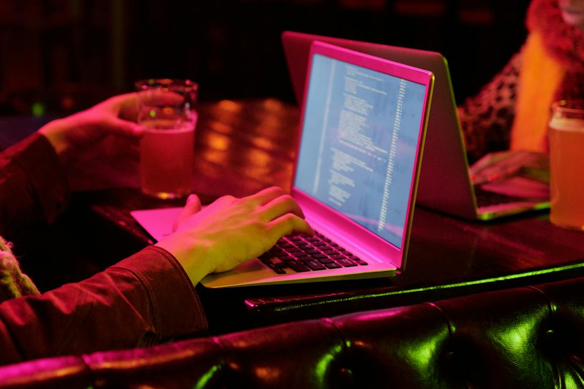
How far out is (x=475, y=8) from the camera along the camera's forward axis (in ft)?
17.9

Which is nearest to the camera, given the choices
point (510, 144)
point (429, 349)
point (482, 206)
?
point (429, 349)

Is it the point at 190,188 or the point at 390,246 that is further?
the point at 190,188

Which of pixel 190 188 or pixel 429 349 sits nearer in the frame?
pixel 429 349

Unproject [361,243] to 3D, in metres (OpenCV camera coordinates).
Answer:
(0.11, 0.08, 1.55)

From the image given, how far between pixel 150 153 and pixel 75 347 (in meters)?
0.69

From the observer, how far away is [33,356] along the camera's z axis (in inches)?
44.9

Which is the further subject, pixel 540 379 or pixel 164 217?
pixel 164 217

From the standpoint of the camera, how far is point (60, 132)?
1886 mm

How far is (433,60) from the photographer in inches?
57.5

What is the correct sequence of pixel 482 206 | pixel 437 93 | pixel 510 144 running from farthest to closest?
pixel 510 144
pixel 482 206
pixel 437 93

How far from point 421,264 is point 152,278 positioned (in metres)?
0.45

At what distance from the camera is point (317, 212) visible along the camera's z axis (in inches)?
67.6

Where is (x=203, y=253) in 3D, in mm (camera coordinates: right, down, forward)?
(-125, 83, 1326)

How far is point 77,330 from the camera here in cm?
118

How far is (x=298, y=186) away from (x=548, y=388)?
65 cm

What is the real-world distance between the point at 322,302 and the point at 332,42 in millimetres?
574

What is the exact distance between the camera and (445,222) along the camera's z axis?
1.72 metres

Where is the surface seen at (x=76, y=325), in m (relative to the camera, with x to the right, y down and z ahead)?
(-0.27, 0.17, 1.18)

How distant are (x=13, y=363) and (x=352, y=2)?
17.5 ft

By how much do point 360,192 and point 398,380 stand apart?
0.43 metres

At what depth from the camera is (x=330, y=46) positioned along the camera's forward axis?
1.71 metres

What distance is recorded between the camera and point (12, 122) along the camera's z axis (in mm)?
2425
